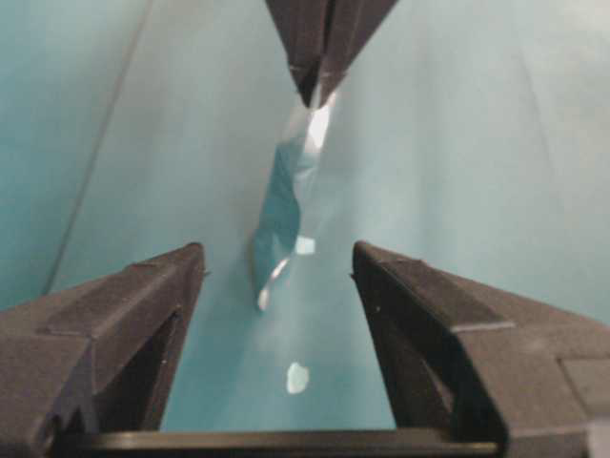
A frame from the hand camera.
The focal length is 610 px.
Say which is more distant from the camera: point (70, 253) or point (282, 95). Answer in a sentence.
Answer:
Given point (70, 253) and point (282, 95), the farther one from the lens is point (282, 95).
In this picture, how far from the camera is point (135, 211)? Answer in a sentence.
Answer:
From the lens, point (135, 211) is about 38.0 centimeters away.
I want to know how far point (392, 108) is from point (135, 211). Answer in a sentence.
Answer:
Between point (392, 108) and point (135, 211), the distance is 20.2 centimeters.
